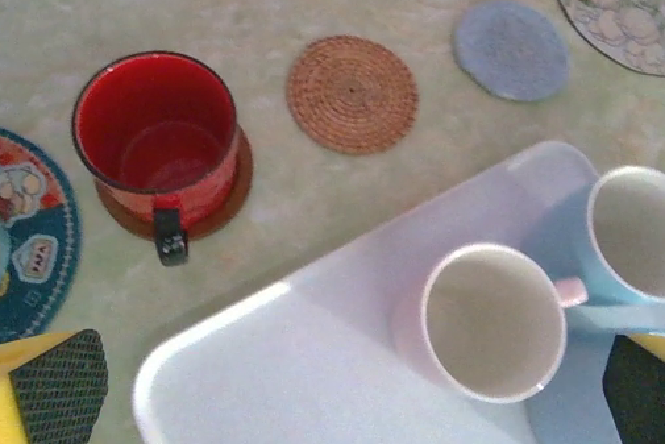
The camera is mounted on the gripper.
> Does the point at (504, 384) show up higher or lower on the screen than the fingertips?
lower
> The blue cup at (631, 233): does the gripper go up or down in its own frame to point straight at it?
down
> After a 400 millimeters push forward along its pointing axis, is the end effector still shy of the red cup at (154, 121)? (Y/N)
N
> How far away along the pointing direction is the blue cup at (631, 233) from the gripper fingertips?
around 223 millimeters
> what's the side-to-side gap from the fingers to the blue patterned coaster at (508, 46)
138 millimeters to the right
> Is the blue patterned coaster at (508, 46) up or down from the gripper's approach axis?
down
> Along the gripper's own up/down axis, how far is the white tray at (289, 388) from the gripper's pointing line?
217 millimeters down
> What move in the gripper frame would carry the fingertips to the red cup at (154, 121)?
140 millimeters to the left, 78 millimeters down, 259 millimeters forward
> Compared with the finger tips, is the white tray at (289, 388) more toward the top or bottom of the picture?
bottom
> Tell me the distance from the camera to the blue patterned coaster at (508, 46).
around 465 millimeters
